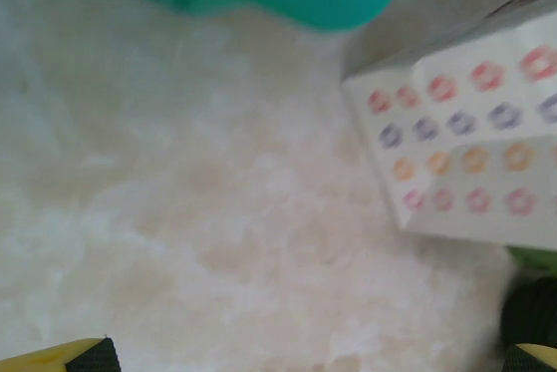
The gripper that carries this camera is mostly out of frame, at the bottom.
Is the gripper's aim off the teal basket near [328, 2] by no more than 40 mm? no
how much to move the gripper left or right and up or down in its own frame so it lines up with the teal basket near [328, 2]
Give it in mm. right 5 mm; up 79 mm
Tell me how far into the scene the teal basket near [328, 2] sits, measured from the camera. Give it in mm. about 115 mm
